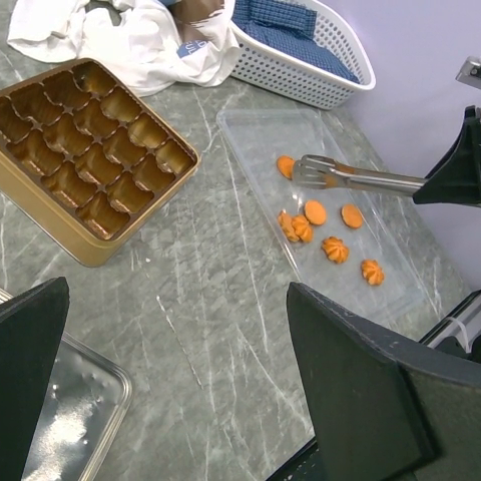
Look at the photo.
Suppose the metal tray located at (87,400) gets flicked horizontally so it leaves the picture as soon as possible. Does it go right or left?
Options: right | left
left

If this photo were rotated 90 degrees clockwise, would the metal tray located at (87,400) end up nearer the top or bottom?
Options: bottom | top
top

